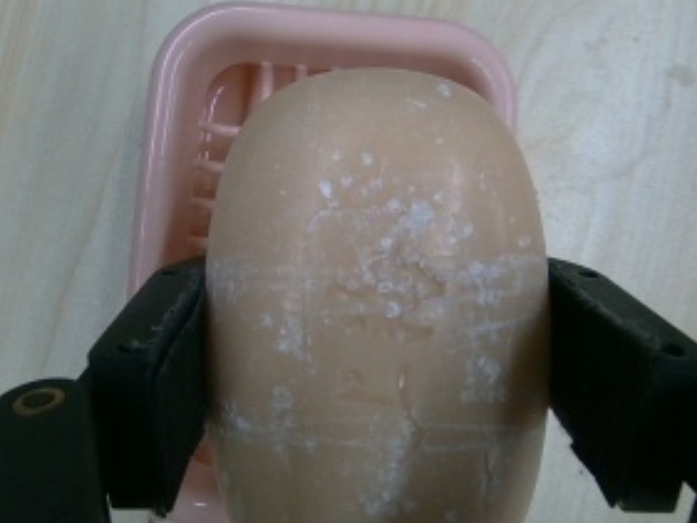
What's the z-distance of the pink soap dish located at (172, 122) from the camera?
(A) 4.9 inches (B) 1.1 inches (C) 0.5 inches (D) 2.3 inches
A
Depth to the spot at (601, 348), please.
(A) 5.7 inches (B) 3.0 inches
B
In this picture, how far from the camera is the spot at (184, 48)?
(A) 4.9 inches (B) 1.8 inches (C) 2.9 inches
A
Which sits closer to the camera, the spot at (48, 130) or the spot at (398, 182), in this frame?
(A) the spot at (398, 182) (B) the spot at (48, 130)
A
